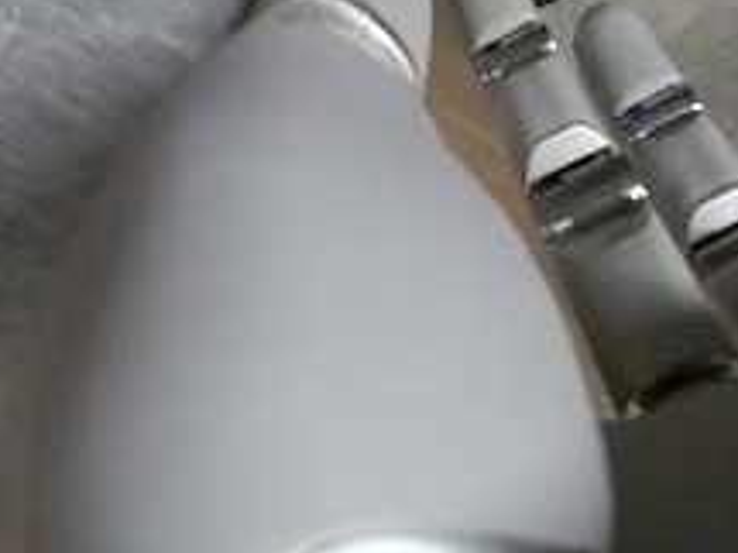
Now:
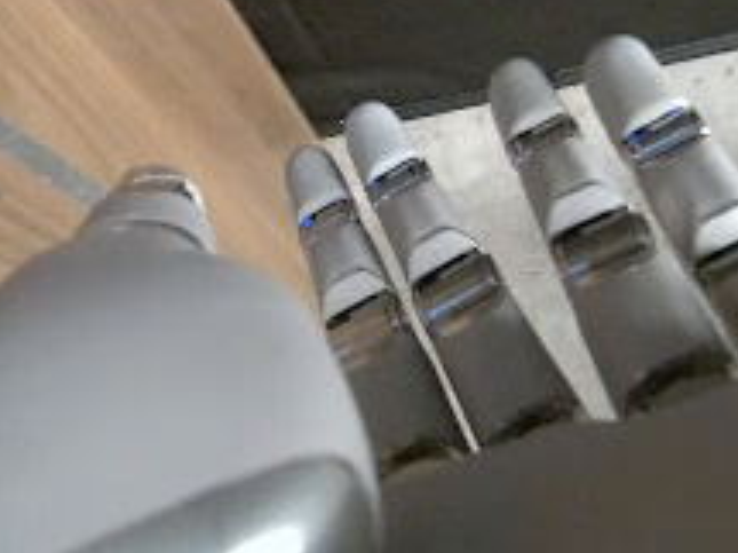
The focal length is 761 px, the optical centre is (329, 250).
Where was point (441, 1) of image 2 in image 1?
out of view
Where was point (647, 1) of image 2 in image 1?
out of view
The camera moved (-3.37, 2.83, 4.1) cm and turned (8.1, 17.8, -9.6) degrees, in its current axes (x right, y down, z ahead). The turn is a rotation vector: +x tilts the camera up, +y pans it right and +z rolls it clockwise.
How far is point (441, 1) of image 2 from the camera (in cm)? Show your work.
In image 1: out of view, so can't triangulate
Estimated depth ≈ 72.9 cm
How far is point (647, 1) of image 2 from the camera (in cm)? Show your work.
In image 1: out of view, so can't triangulate
Estimated depth ≈ 74.4 cm
